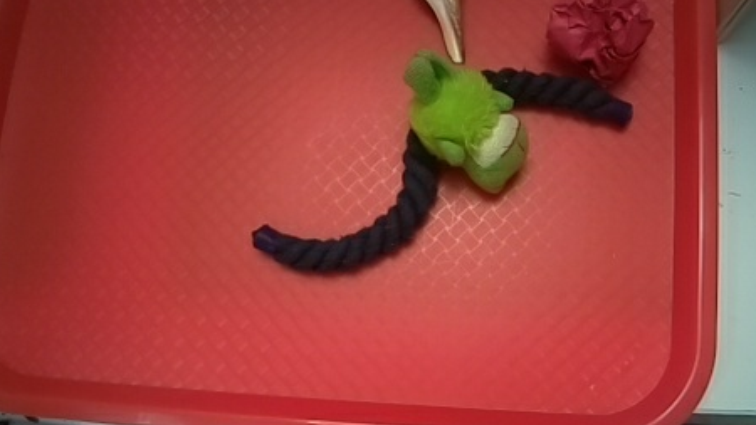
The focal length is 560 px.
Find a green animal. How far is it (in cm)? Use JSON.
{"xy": [459, 118], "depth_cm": 25.7}
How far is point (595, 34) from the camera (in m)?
0.279
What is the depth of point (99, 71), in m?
0.306
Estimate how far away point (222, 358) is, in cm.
28.8
